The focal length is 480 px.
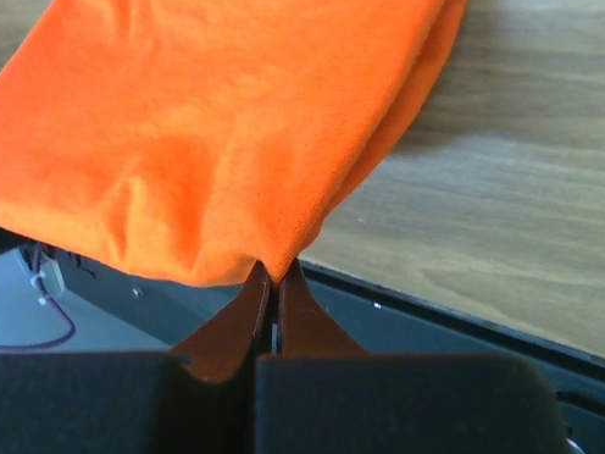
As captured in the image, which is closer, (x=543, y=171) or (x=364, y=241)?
(x=543, y=171)

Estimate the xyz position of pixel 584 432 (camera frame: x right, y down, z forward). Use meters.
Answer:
(0.133, 0.096, 0.228)

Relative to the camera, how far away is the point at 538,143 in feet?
0.63

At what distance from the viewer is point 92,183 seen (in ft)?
0.67

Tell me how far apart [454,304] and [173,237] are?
150 mm

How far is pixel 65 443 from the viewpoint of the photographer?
3.1 centimetres

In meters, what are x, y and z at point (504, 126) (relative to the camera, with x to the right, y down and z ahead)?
(0.084, -0.042, 0.198)

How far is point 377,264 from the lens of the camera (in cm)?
26.7

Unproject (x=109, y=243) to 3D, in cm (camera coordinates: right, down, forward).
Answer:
(-7.5, 0.6, 18.5)

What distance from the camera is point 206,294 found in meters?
0.37

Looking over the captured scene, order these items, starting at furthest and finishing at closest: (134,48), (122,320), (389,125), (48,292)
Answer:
(48,292), (122,320), (134,48), (389,125)

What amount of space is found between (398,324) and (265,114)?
143 mm

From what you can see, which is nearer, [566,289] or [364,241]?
[566,289]

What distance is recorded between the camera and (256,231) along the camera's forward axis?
14.8cm

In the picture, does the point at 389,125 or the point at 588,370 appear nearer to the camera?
the point at 389,125

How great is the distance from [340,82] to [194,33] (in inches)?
3.86

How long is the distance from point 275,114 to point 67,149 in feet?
0.33

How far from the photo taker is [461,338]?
0.25 metres

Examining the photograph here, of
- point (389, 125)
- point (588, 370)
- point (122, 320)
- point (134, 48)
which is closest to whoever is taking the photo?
point (389, 125)

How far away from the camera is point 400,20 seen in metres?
0.18

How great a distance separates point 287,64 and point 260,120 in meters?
0.03

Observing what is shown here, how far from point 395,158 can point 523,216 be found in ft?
0.21

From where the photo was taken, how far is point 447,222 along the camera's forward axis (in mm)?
232
